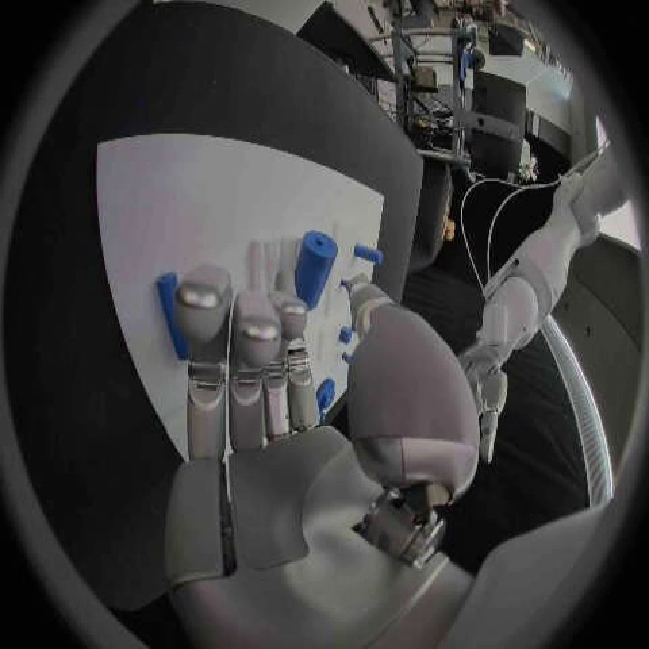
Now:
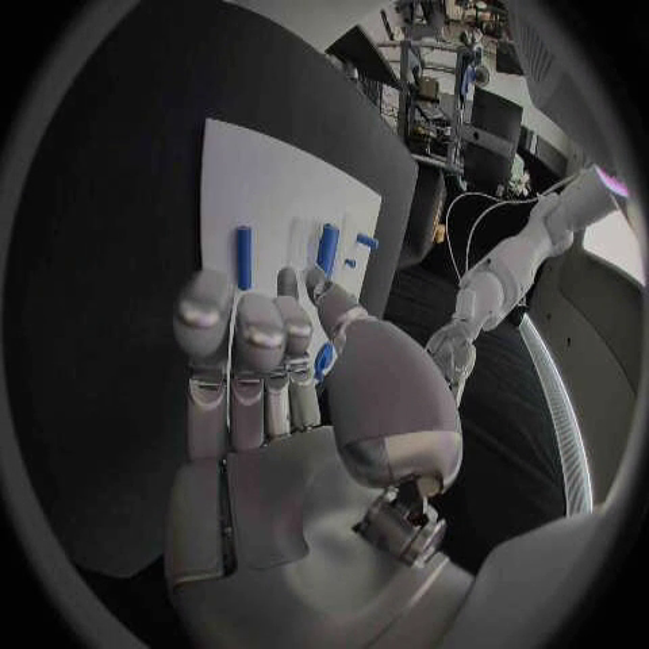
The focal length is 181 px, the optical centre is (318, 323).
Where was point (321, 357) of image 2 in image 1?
[322, 393]
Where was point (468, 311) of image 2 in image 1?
[501, 335]
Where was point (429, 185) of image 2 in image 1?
[434, 181]
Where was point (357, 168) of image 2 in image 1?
[348, 164]
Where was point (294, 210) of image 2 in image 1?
[254, 233]
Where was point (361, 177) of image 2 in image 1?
[355, 176]
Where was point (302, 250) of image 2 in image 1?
[275, 284]
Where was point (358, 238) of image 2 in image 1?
[357, 252]
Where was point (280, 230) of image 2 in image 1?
[237, 265]
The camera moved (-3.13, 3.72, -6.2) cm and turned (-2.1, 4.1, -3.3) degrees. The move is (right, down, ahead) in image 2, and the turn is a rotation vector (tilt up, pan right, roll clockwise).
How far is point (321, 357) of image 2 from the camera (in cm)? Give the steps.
Same point in image 1: (322, 393)
Lens distortion: too large to triangulate
Estimated depth ≈ 38.7 cm
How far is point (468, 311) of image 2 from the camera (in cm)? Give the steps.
Same point in image 1: (501, 335)
Lens distortion: too large to triangulate
Estimated depth ≈ 26.3 cm
